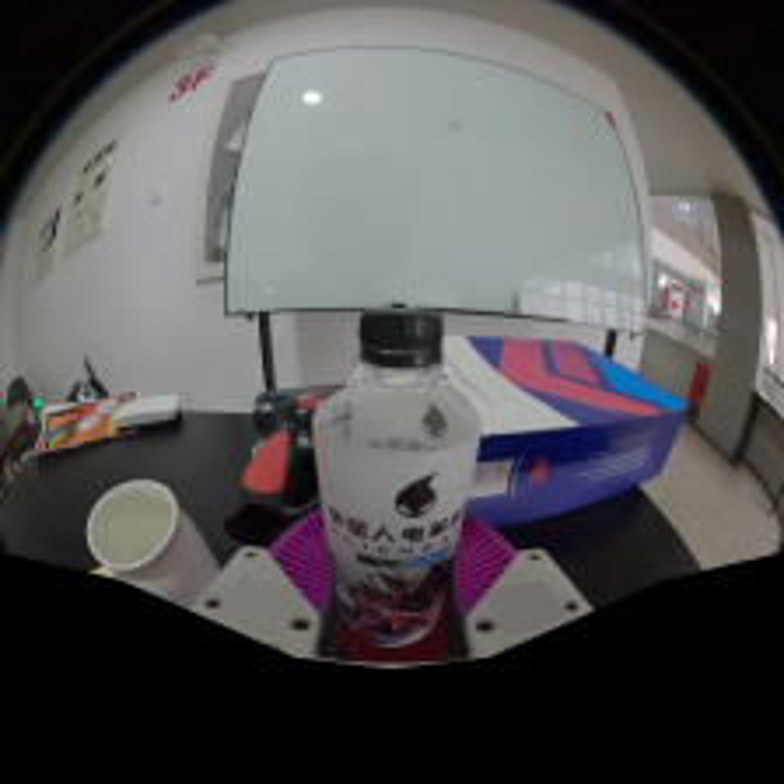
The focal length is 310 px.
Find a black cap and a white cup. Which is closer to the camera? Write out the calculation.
Black cap: pixel (386, 337), depth: about 9.1 cm
White cup: pixel (166, 551), depth: about 11.2 cm
Depths: 9.1 < 11.2
Closer to the camera: black cap
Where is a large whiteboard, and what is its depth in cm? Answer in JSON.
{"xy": [369, 176], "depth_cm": 57.4}
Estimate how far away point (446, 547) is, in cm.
10.6
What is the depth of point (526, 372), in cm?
36.4
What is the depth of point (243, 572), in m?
0.084
